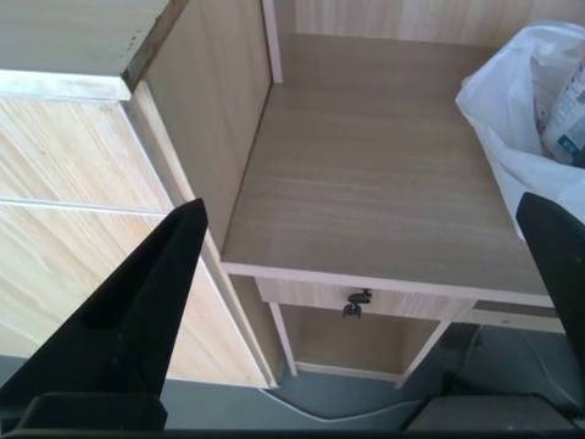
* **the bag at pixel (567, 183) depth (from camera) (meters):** 0.398
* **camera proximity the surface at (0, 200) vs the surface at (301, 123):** surface at (0, 200)
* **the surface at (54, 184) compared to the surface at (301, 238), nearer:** surface at (54, 184)
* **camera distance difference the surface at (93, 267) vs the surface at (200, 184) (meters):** 0.101
